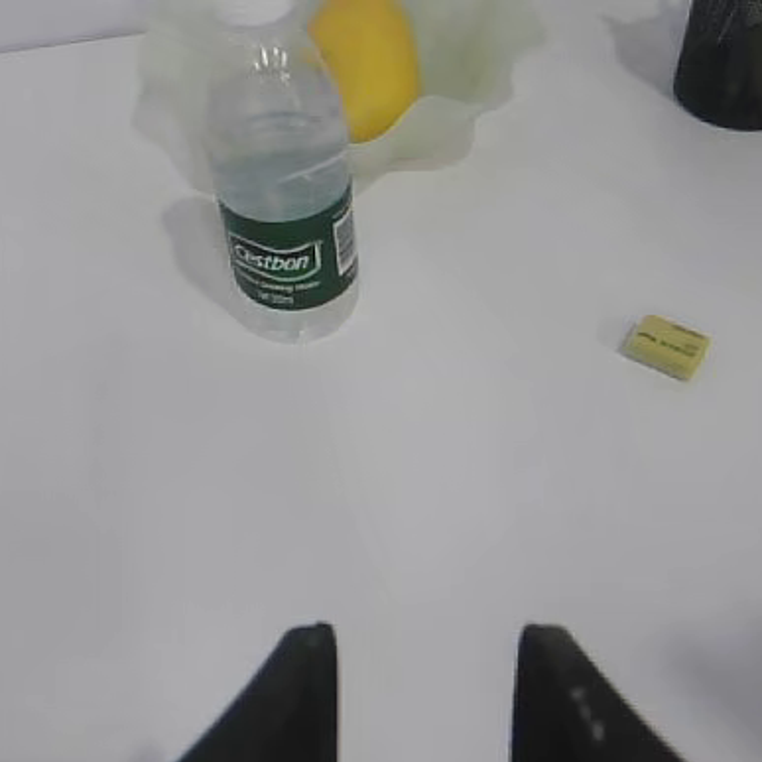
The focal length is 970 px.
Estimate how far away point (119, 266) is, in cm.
50.0
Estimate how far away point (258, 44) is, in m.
0.360
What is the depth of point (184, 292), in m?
0.488
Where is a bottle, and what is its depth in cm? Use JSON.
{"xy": [276, 138], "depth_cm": 38.0}
